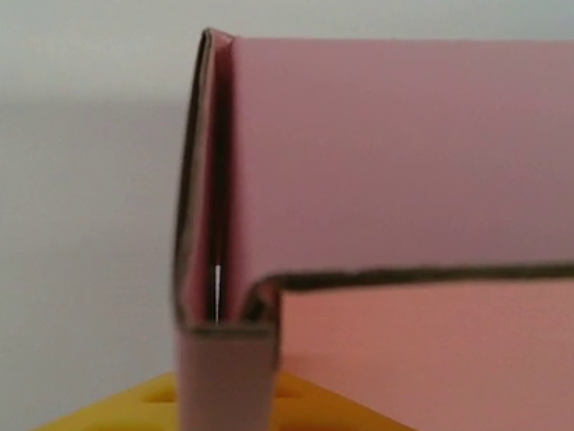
Query: Camera distance of the point at <9, 216>?
Result: The depth is 249 mm.
Query: Camera distance of the point at <179, 134>?
Result: The depth is 303 mm.
Query: Camera distance of the point at <56, 267>?
Result: The depth is 245 mm.
Query: Camera distance of the point at <111, 380>?
Result: The depth is 229 mm.
Query: Camera distance of the point at <470, 377>?
Result: The depth is 81 mm.
